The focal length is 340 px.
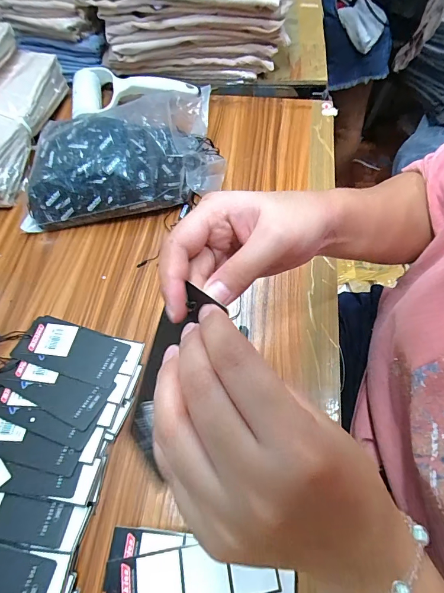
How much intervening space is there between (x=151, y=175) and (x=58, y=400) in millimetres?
276

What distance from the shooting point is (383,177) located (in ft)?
5.595

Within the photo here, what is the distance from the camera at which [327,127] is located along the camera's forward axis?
1.649 feet

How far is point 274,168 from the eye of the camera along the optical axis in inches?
18.76

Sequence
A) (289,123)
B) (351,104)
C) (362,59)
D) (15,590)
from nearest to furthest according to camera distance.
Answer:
1. (15,590)
2. (289,123)
3. (362,59)
4. (351,104)

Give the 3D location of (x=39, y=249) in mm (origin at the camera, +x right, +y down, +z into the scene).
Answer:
(-223, -58, 419)

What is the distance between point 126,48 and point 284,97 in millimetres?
252

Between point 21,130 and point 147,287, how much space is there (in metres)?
0.297

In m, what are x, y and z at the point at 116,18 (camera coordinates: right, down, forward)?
(-0.148, -0.389, 0.468)

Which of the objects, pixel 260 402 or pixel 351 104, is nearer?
pixel 260 402

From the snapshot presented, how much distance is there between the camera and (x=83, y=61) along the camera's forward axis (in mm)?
541

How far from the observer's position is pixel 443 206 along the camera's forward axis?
29.3 centimetres

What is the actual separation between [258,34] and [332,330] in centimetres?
44.5

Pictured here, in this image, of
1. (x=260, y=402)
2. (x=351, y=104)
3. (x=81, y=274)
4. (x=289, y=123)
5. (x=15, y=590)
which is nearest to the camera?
(x=260, y=402)

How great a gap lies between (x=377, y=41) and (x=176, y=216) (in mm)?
862

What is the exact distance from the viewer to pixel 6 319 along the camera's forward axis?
1.235ft

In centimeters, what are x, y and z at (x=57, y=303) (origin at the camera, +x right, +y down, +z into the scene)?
(-18.4, 0.8, 38.4)

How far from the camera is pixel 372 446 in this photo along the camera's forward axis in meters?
0.382

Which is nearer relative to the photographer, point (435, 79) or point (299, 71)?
point (299, 71)

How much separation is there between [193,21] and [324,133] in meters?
0.243

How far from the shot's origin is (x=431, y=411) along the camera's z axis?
0.246 meters

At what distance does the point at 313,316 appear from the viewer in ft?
1.203

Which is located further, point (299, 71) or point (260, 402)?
point (299, 71)
